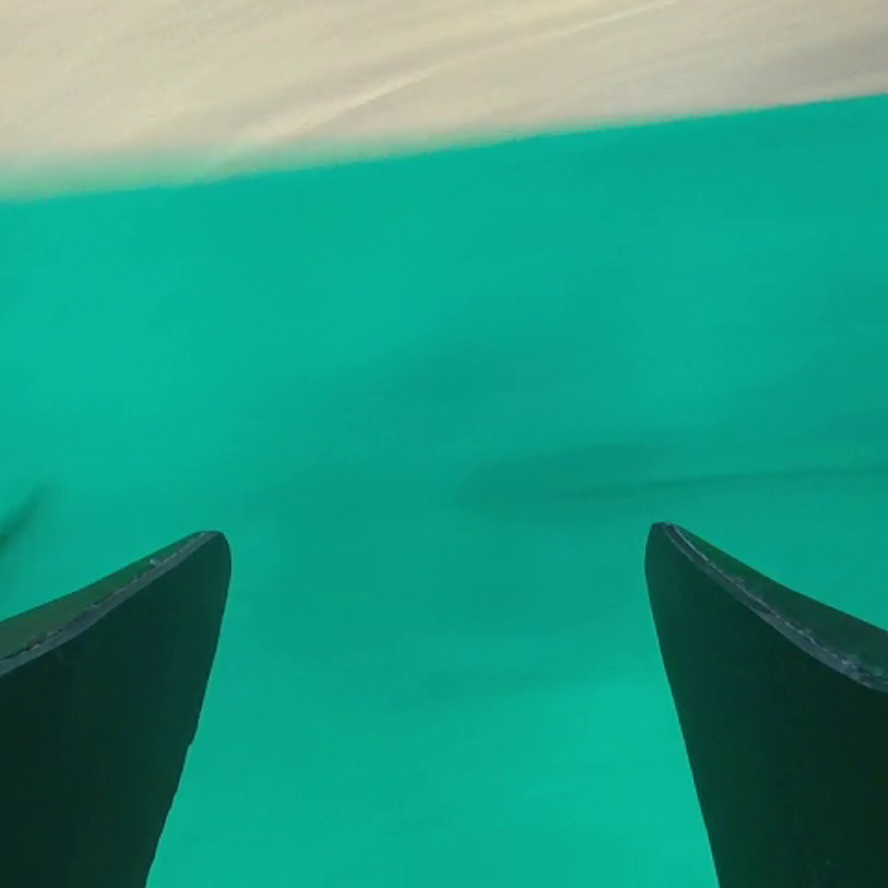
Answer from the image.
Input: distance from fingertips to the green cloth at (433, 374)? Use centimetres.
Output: ~12.2 cm
